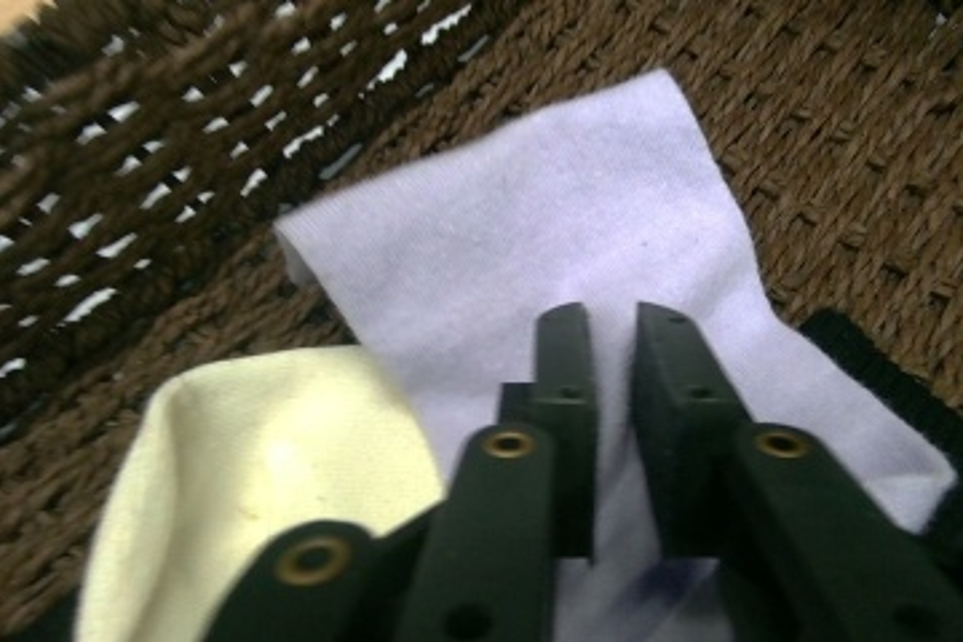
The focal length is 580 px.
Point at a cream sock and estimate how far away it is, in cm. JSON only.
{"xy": [250, 469], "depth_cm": 11.5}
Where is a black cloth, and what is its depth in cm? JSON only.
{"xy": [902, 394], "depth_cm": 12.5}
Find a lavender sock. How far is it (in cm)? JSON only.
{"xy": [571, 228], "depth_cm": 10.5}
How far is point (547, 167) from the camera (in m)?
0.103
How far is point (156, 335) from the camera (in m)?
0.140
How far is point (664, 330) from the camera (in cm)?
9.4
